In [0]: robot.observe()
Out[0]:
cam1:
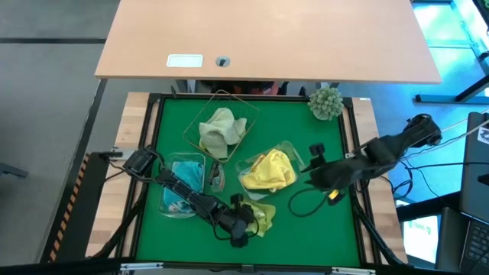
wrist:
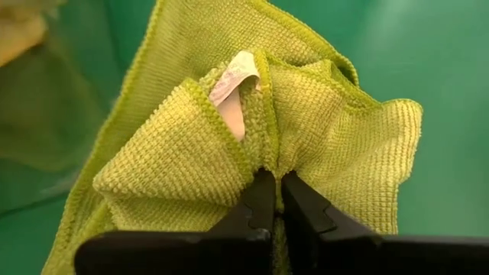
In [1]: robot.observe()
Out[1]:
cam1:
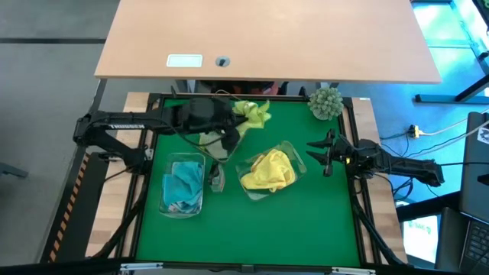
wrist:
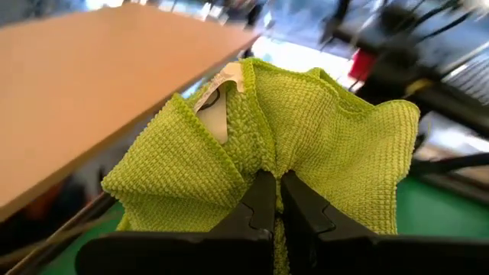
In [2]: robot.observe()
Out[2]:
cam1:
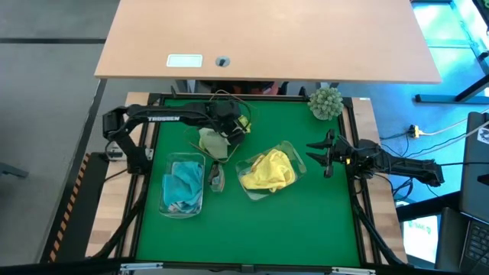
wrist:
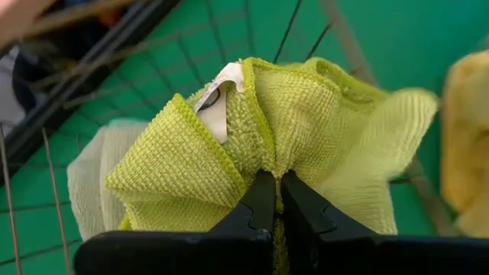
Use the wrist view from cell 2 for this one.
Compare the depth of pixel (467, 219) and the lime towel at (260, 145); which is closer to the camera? It looks like the lime towel at (260, 145) is nearer.
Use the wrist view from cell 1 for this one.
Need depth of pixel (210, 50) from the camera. Estimated at 97.1 cm.
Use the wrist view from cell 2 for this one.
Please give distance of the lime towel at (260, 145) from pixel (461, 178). Close to 21.5 cm.
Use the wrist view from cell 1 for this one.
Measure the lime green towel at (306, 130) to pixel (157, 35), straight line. approx 110.5 cm
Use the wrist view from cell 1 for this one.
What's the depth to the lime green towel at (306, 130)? Roughly 10.8 cm from the viewpoint.
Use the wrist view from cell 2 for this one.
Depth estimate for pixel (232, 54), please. The depth is 27.1 cm.
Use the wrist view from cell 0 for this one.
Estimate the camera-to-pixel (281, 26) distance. 11.3 cm.
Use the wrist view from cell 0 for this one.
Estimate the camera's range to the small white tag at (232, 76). 9.8 cm.
